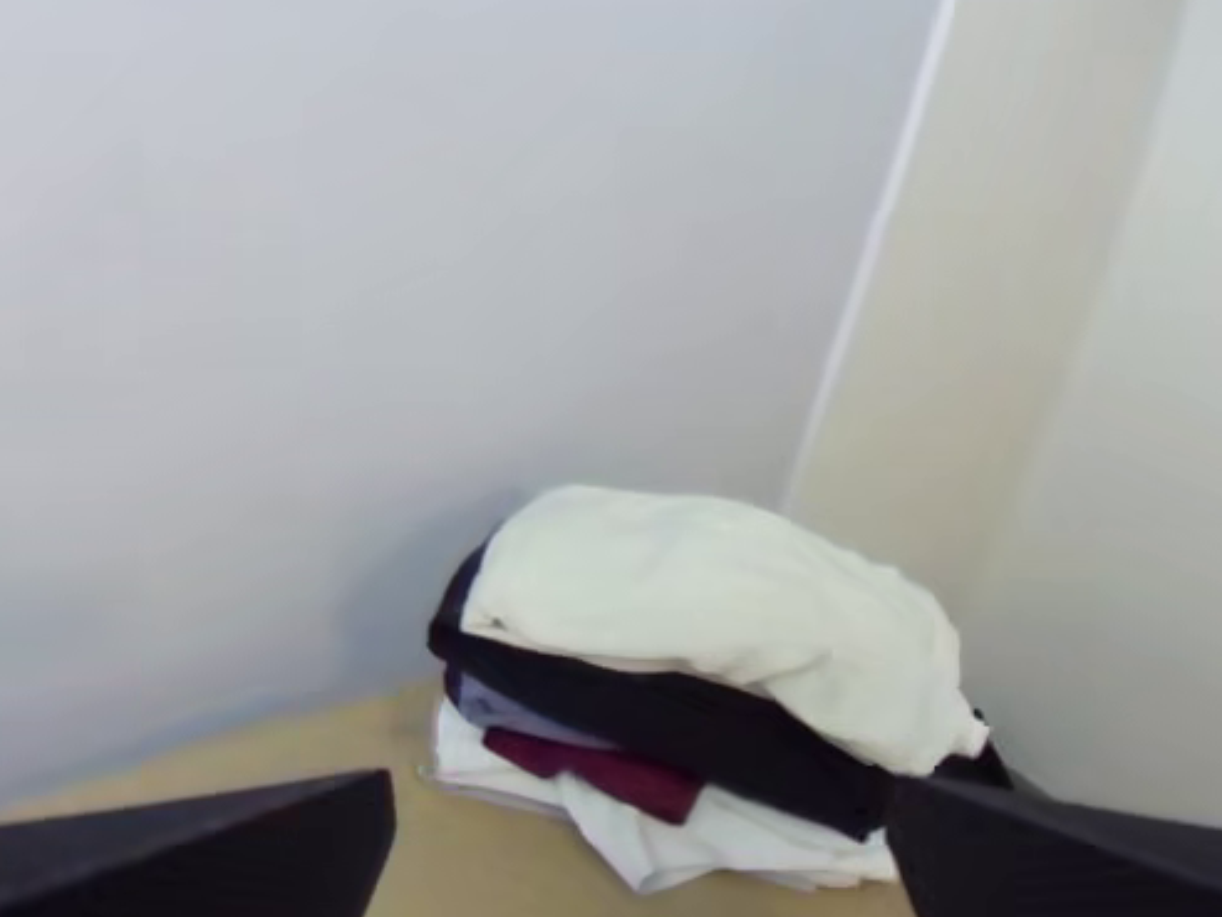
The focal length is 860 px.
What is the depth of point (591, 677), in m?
0.503
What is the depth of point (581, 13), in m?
0.497
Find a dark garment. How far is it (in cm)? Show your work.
Location: (643, 784)
Endpoints: (483, 734), (693, 803)
Apparent size = √((693 − 483)² + (803 − 734)²) = 221 px
True size ≈ 13.9 cm
Depth = focal length × true size / apparent size = 860 × 13.9 / 221 = 54.1 cm
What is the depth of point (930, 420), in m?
1.217
